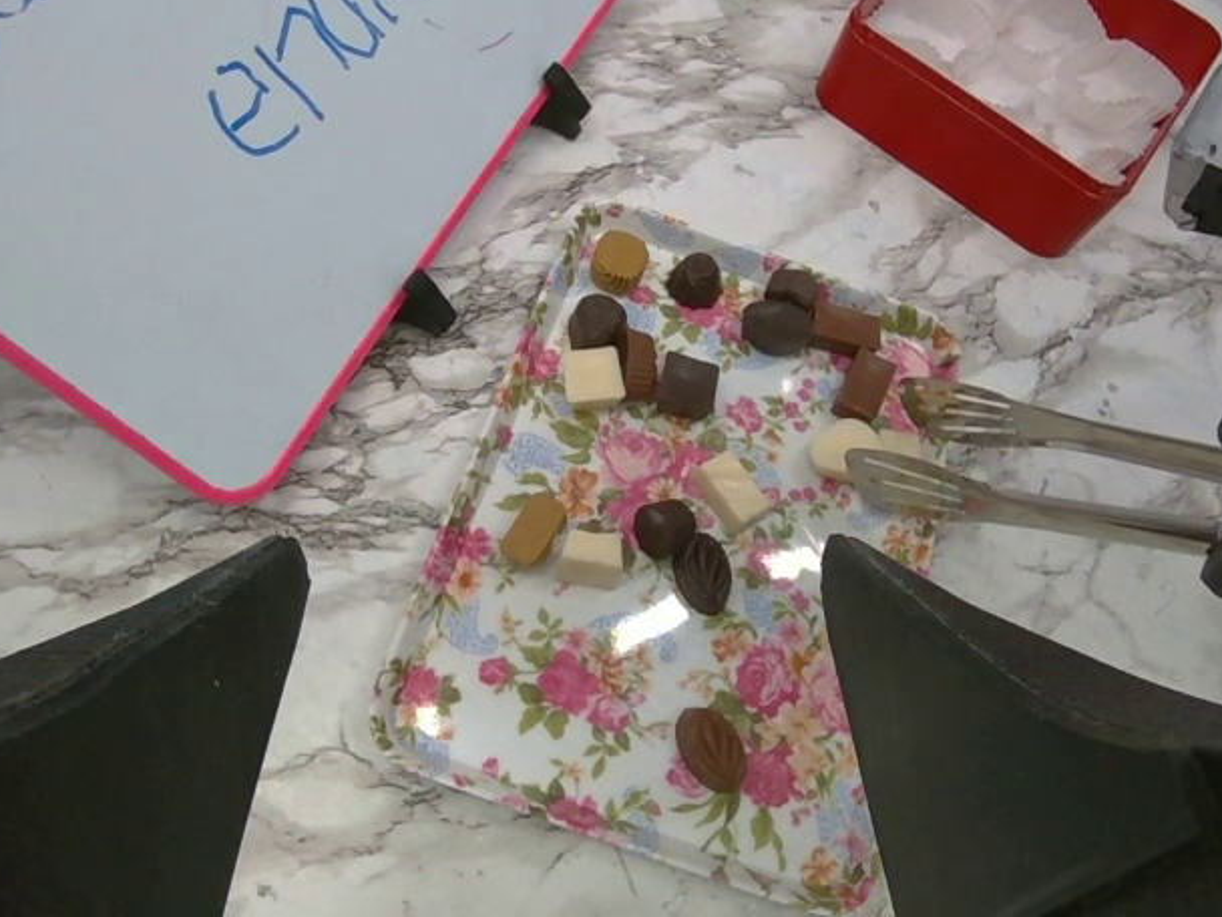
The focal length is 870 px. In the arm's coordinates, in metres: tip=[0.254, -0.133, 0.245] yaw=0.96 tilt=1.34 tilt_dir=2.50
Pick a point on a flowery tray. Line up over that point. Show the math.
Flowery tray: at (539, 684)
Going straight down, the gripper lands at: (500, 743)
Gap right in the picture ~ 0.016 m
Gap up in the picture ~ 0.024 m
Picture right, in the arm's axes = (cos(yaw), sin(yaw)) = (cos(0.96), sin(0.96)) = (0.574, 0.819)
Picture up, in the arm's axes = (-sin(yaw), cos(yaw)) = (-0.819, 0.574)
Move = gap right * picture right + gap up * picture up = 0.016 * (0.574, 0.819) + 0.024 * (-0.819, 0.574) = (-0.010, 0.027) m
New position = tip + move = (0.254, -0.133) + (-0.010, 0.027) = (0.244, -0.106) m
Distance to move = sqrt((-0.010)**2 + 0.027**2) = 0.029 m
Lined up to begin with (within 0.02 m)? 0.029 >= 0.02, so no
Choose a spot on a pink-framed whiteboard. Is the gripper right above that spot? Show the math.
Pink-framed whiteboard: at (147, 153)
Going straight down, the gripper lands at: (500, 743)
Gap right in the picture ~ -0.142 m
Gap up in the picture ~ 0.187 m
Picture right, in the arm's axes = (cos(yaw), sin(yaw)) = (cos(0.96), sin(0.96)) = (0.574, 0.819)
Picture up, in the arm's axes = (-sin(yaw), cos(yaw)) = (-0.819, 0.574)
Move = gap right * picture right + gap up * picture up = -0.142 * (0.574, 0.819) + 0.187 * (-0.819, 0.574) = (-0.235, -0.009) m
New position = tip + move = (0.254, -0.133) + (-0.235, -0.009) = (0.019, -0.142) m
Distance to move = sqrt((-0.235)**2 + (-0.009)**2) = 0.235 m
Lined up (within 0.02 m)? 0.235 >= 0.02, so no
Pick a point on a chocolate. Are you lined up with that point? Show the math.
Chocolate: at (774, 322)
Going straight down, the gripper lands at: (500, 743)
Gap right in the picture ~ 0.125 m
Gap up in the picture ~ 0.198 m
Picture right, in the arm's axes = (cos(yaw), sin(yaw)) = (cos(0.96), sin(0.96)) = (0.574, 0.819)
Picture up, in the arm's axes = (-sin(yaw), cos(yaw)) = (-0.819, 0.574)
Move = gap right * picture right + gap up * picture up = 0.125 * (0.574, 0.819) + 0.198 * (-0.819, 0.574) = (-0.090, 0.216) m
New position = tip + move = (0.254, -0.133) + (-0.090, 0.216) = (0.164, 0.083) m
Distance to move = sqrt((-0.090)**2 + 0.216**2) = 0.234 m
Lined up (within 0.02 m)? 0.234 >= 0.02, so no
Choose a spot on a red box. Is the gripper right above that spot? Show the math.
Red box: at (887, 93)
Going straight down, the gripper lands at: (500, 743)
Gap right in the picture ~ 0.202 m
Gap up in the picture ~ 0.353 m
Picture right, in the arm's axes = (cos(yaw), sin(yaw)) = (cos(0.96), sin(0.96)) = (0.574, 0.819)
Picture up, in the arm's axes = (-sin(yaw), cos(yaw)) = (-0.819, 0.574)
Move = gap right * picture right + gap up * picture up = 0.202 * (0.574, 0.819) + 0.353 * (-0.819, 0.574) = (-0.173, 0.368) m
New position = tip + move = (0.254, -0.133) + (-0.173, 0.368) = (0.081, 0.235) m
Distance to move = sqrt((-0.173)**2 + 0.368**2) = 0.407 m
Lined up (within 0.02 m)? 0.407 >= 0.02, so no
